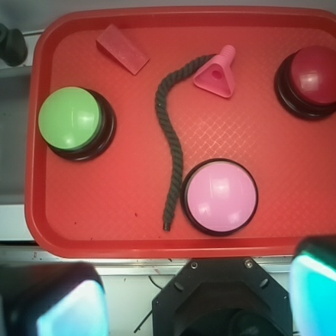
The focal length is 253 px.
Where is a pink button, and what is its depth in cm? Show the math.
Location: (221, 195)
Opposite edges: (219, 159), (219, 235)
Span in the image = 235 - 159 = 76 px
Actual span: about 7.8 cm
Depth = focal length * actual span / span in the image = 253 * 7.8 / 76 = 26.0 cm
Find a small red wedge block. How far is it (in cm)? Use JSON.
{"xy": [122, 49], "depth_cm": 30.4}
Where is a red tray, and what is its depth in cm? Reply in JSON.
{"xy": [289, 206], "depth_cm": 28.8}
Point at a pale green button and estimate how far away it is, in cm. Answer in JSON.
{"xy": [69, 119], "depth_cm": 26.7}
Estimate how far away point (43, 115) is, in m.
0.269
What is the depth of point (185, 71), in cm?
29.9
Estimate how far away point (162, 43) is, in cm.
31.1
